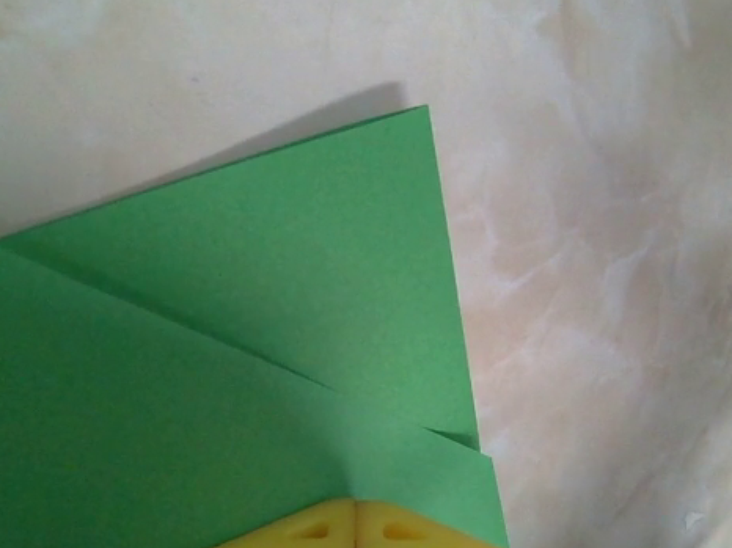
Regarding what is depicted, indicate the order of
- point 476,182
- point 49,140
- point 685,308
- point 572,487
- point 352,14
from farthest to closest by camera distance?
point 685,308 → point 572,487 → point 476,182 → point 352,14 → point 49,140

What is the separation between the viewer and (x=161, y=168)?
0.07 meters

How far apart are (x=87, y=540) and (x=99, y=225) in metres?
0.03

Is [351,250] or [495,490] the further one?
[495,490]

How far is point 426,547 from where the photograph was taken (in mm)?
74

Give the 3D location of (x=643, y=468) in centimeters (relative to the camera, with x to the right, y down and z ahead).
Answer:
(7.4, 5.2, 16.4)

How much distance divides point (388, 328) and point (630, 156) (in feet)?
0.27

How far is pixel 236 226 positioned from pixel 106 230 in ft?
0.05

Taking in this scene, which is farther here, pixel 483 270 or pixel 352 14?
pixel 483 270

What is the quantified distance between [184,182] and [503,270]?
0.210 feet

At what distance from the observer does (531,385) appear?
123 millimetres

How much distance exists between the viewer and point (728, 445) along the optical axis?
0.21m

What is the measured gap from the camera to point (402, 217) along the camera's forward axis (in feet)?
0.30

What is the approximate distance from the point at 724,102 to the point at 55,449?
18.2 cm

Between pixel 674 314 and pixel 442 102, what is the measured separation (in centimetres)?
10.5

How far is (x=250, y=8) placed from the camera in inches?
2.93

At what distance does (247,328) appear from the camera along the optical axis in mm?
76

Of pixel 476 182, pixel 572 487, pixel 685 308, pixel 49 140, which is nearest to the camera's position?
pixel 49 140

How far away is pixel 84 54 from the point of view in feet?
0.20

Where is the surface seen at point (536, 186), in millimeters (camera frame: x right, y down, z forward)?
(32, -16, 117)

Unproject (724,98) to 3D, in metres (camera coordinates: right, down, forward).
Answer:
(0.098, -0.048, 0.172)

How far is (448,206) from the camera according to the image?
10.1 cm

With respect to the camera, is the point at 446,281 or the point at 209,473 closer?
the point at 209,473
